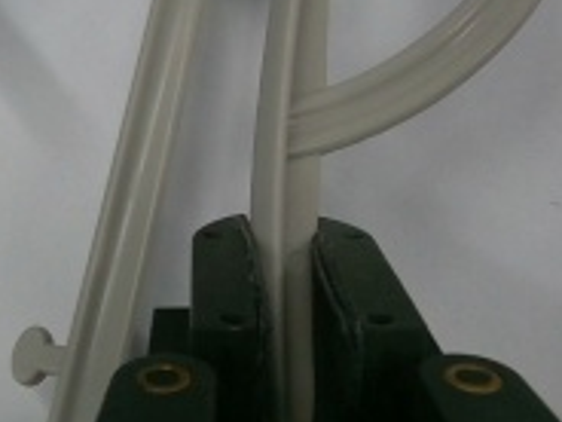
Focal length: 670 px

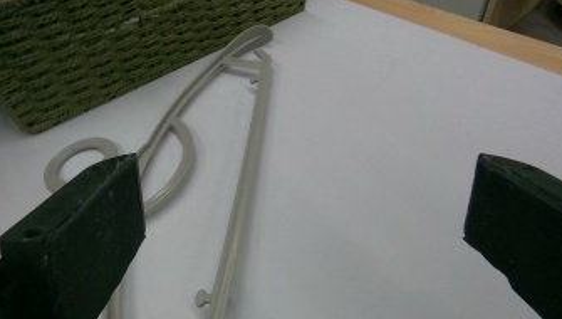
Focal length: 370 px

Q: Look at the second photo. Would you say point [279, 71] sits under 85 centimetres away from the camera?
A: Yes
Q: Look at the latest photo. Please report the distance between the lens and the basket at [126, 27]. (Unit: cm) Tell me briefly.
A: The camera is 35.2 centimetres from the basket at [126, 27].
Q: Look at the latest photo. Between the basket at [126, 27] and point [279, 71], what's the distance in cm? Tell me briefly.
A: Around 16.2 centimetres, point to point.
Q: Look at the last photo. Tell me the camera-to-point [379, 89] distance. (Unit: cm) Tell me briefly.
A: Roughly 36.6 centimetres.
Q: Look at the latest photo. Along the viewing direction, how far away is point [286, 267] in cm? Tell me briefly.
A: About 24.3 centimetres from the camera.
